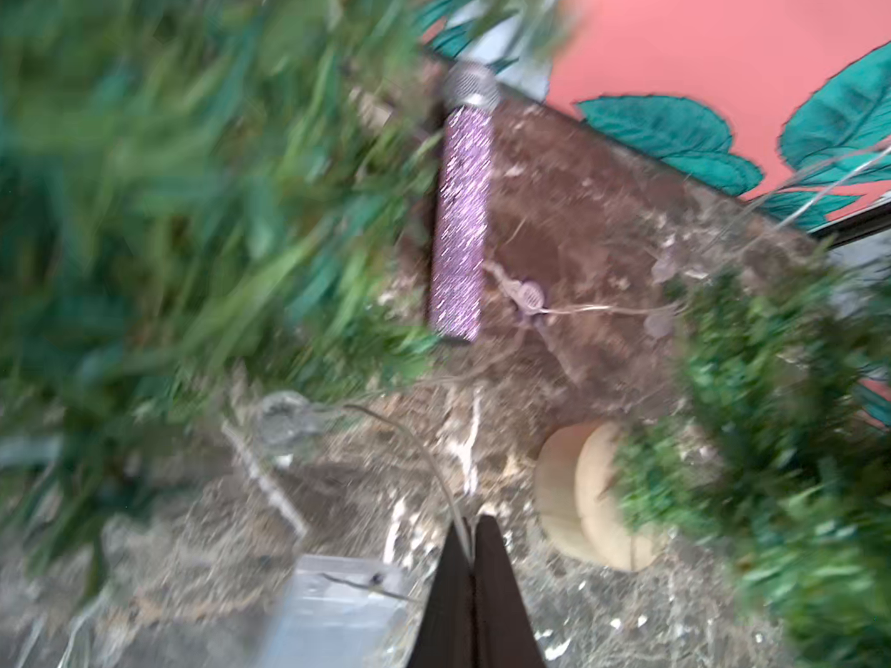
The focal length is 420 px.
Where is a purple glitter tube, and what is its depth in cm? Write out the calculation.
Position in the image: (473, 90)
Edge pixels: (453, 340), (474, 62)
Size in the image = sqrt((474 - 453)^2 + (340 - 62)^2) = 279 px
Real size ≈ 22.9 cm
Depth = focal length * real size / size in the image = 420 * 22.9 / 279 = 34.5 cm
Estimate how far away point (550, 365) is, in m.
0.37
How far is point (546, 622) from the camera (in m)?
0.30
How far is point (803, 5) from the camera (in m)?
0.40
